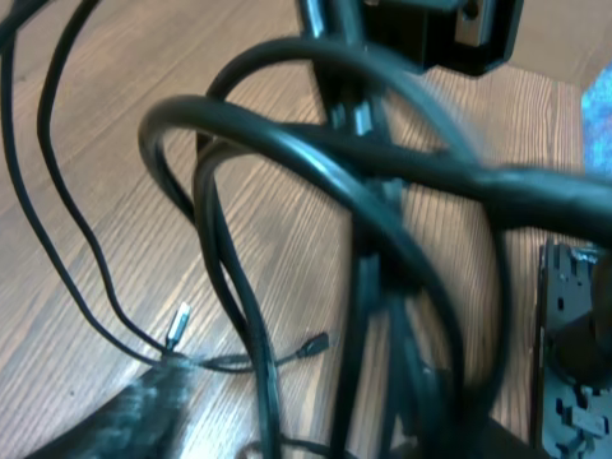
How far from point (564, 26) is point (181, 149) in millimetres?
643

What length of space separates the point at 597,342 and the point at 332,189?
350 mm

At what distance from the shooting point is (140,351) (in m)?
0.383

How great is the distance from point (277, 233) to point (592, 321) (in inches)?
12.29

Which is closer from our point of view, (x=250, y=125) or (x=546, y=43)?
(x=250, y=125)

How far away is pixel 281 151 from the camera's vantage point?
0.081 m

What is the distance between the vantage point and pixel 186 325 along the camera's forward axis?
0.403 m

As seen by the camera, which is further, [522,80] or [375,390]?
[522,80]

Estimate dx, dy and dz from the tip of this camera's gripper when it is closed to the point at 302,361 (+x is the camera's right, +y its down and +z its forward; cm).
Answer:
(-0.1, 9.3, 30.1)

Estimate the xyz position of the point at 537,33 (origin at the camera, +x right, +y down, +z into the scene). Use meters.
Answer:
(0.391, -0.331, 0.699)

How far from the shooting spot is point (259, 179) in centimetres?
52.4

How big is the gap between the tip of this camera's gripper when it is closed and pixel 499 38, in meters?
0.113

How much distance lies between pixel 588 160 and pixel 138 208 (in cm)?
86.2

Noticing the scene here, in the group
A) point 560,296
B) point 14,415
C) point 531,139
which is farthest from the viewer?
point 531,139

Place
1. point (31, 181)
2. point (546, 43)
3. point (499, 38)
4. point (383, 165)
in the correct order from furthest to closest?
point (546, 43) > point (31, 181) > point (499, 38) > point (383, 165)

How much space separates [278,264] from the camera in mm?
454

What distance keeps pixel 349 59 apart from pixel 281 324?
0.355m

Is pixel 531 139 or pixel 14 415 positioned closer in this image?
pixel 14 415

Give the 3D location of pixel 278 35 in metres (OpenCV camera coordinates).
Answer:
(-0.048, -0.340, 0.723)

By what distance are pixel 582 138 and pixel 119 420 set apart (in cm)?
76.6

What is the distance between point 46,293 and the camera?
1.327 ft

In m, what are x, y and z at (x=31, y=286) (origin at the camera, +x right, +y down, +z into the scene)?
(-0.274, 0.057, 0.407)

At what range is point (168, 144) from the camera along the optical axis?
539 mm

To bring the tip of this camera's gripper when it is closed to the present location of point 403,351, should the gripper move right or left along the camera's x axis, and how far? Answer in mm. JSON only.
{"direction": "right", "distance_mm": 23}

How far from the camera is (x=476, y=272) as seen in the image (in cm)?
47.9

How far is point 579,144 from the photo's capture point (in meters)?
0.640

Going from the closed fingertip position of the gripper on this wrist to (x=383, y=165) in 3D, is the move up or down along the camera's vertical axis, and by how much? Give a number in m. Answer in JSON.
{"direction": "up", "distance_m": 0.046}
